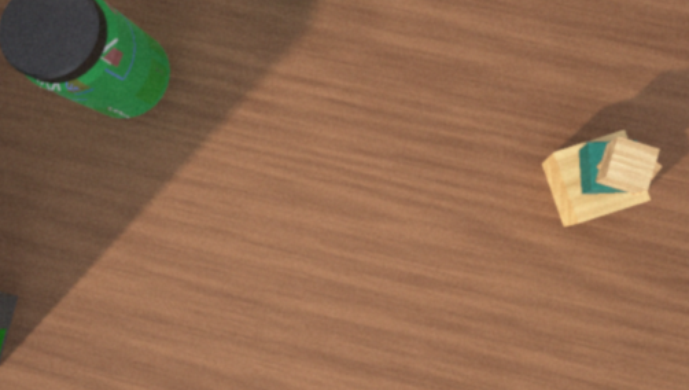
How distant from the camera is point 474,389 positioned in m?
0.453

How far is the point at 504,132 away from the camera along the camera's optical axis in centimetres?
46.9

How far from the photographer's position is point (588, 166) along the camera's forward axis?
1.258 ft

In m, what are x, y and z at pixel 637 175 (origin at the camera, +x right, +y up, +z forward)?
(0.167, 0.011, 0.336)

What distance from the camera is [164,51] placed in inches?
20.04

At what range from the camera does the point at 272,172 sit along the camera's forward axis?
1.620ft

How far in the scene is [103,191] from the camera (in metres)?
0.513

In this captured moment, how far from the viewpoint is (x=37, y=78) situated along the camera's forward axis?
1.369 feet

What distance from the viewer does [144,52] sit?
0.468 meters

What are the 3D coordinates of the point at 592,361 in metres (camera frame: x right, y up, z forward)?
(0.183, -0.123, 0.441)

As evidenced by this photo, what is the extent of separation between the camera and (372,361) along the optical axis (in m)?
0.466

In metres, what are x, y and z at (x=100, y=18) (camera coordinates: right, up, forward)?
(-0.154, 0.113, 0.417)
